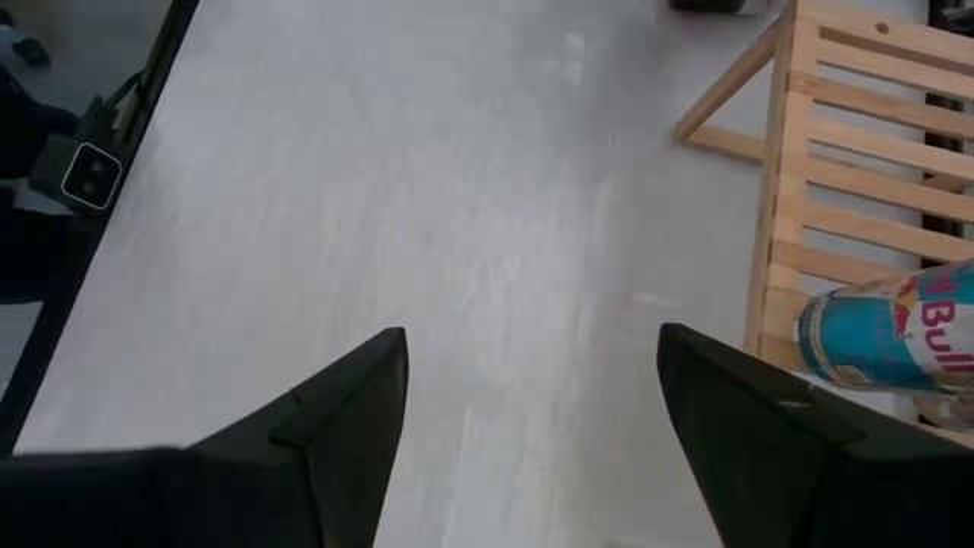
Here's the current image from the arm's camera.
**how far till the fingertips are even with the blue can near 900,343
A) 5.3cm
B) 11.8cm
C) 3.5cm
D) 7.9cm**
D) 7.9cm

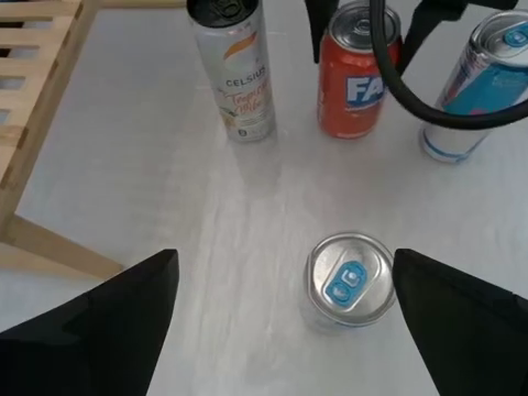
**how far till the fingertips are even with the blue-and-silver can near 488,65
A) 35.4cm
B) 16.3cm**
B) 16.3cm

